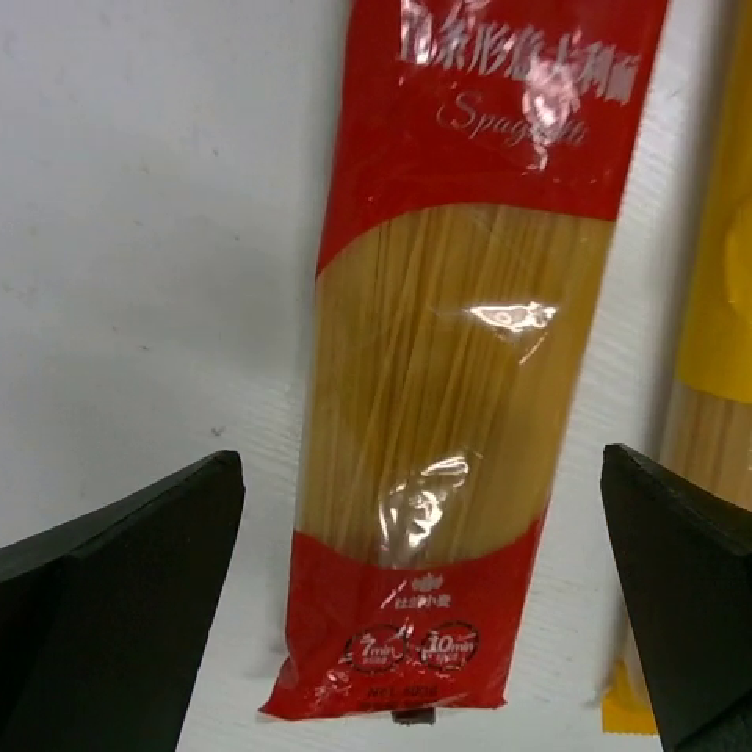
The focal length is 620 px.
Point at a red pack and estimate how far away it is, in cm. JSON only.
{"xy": [456, 361], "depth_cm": 16.9}
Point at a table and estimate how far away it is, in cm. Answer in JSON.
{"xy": [97, 235], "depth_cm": 17.7}
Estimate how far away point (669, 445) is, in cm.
20.6
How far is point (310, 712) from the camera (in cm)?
20.8
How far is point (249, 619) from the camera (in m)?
0.226
